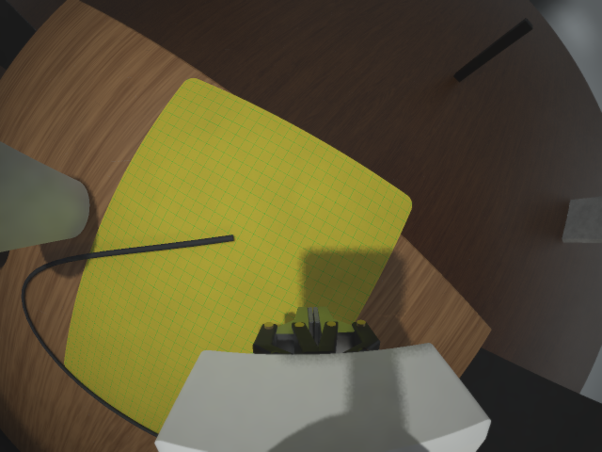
Prompt: State whether the cup appears left or right of the gripper.
Response: Left.

Prompt: To line the hand up with the spot at 252,261, how far left or right, and how far up or down? Report lengths in cm.
Response: Left 4.1 centimetres, up 2.5 centimetres.

Prompt: Say the depth of the spot at 252,261. Report lengths in cm.
Response: 17.6 centimetres.

